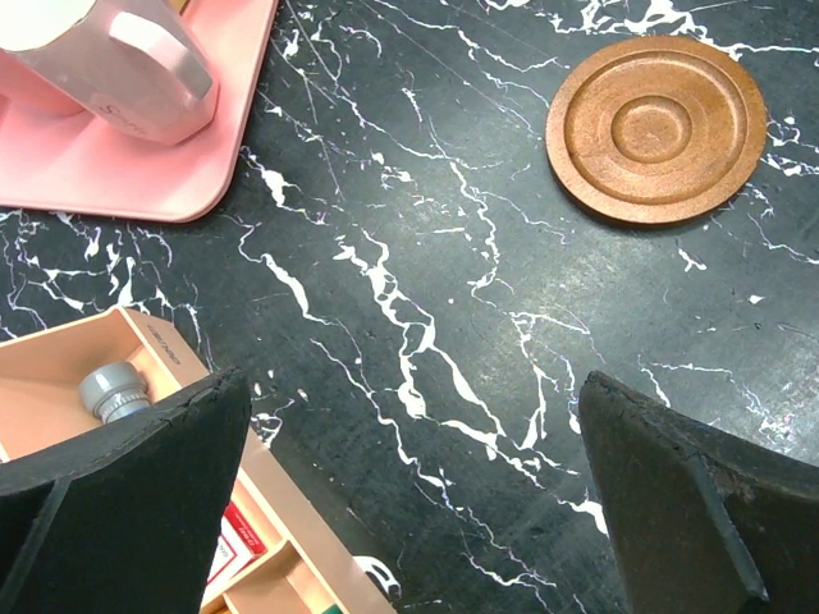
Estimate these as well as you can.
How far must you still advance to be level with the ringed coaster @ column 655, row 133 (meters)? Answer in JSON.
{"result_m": 0.178}

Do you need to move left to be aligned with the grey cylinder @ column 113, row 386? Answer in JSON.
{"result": true}

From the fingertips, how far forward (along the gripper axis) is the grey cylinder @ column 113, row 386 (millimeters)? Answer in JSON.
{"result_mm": 83}

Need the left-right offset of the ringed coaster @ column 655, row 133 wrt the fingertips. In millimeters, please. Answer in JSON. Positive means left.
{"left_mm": -127}

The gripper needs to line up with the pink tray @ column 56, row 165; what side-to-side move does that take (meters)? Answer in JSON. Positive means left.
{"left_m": 0.258}

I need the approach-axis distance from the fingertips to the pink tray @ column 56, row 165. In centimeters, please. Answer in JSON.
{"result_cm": 24.9}

